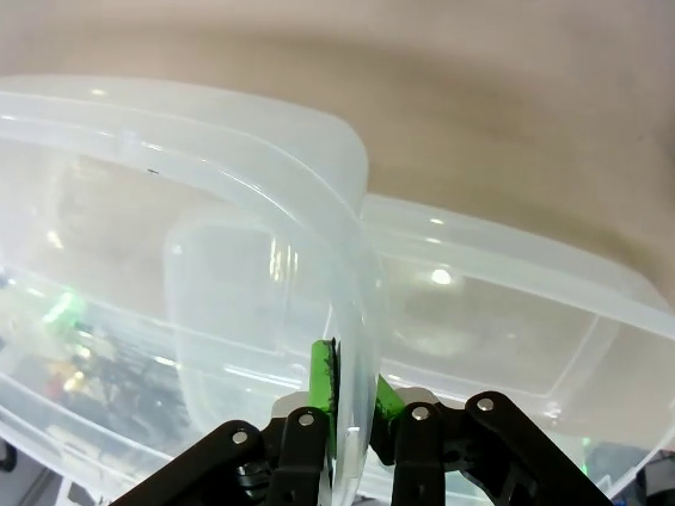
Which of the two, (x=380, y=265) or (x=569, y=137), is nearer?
(x=569, y=137)

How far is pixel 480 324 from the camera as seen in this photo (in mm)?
309

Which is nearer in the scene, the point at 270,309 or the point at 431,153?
the point at 431,153

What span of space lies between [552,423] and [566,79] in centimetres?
29.6

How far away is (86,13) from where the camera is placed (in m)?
0.253

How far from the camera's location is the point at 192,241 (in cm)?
29.9

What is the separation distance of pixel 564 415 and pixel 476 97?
0.942 ft

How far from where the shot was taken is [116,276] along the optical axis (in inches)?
13.16

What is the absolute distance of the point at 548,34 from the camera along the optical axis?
7.86 inches

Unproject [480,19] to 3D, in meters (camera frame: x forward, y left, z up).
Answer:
(0.207, -0.079, 0.129)

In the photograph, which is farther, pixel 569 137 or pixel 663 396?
pixel 663 396

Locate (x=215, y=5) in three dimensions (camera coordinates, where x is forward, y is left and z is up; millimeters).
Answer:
(236, 76, 157)

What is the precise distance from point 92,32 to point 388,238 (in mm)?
269

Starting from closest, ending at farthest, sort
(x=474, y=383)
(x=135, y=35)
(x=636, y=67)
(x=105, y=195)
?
(x=636, y=67), (x=135, y=35), (x=105, y=195), (x=474, y=383)

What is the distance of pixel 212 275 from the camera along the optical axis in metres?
0.309

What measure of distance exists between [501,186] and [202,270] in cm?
21.4

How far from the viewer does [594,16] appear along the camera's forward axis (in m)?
0.186

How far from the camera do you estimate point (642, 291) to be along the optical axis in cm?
25.4

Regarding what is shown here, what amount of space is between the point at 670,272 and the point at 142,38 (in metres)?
0.408

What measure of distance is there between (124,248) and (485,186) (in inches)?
10.66

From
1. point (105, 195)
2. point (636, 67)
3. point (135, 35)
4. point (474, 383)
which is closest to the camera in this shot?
point (636, 67)

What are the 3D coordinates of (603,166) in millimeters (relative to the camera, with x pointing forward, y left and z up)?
(228, -163, 54)

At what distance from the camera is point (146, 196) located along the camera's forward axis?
0.290 m
